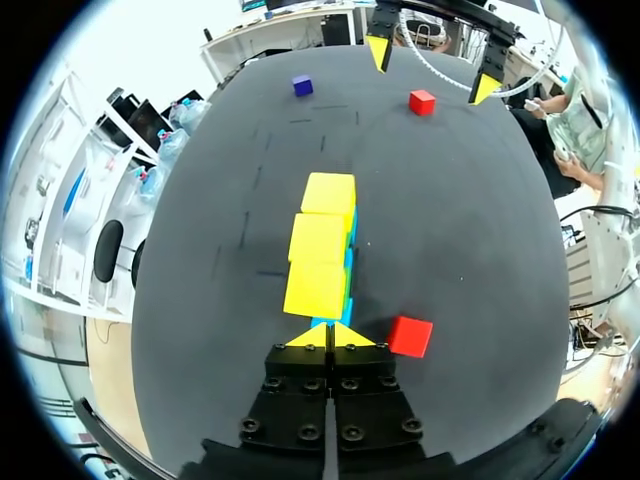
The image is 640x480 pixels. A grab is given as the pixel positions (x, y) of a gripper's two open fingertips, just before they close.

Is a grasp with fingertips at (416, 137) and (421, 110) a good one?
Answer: No

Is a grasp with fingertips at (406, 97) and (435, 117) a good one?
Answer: Yes

